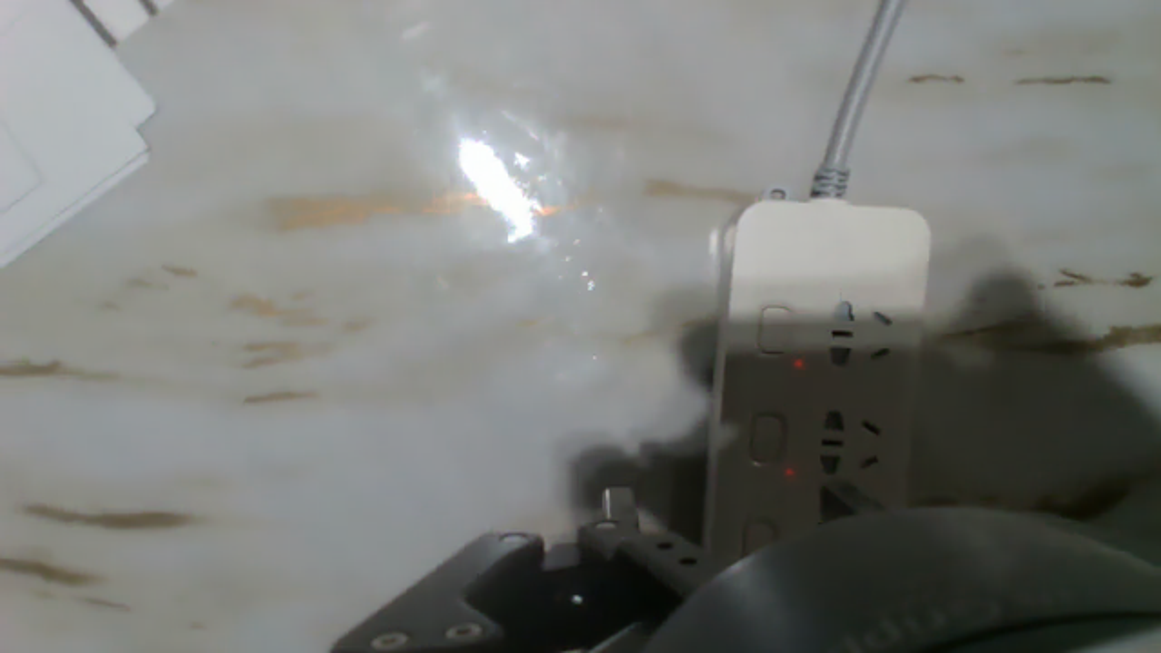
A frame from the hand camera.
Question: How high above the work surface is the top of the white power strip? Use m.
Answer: 0.029

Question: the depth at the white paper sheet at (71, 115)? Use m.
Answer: 0.328

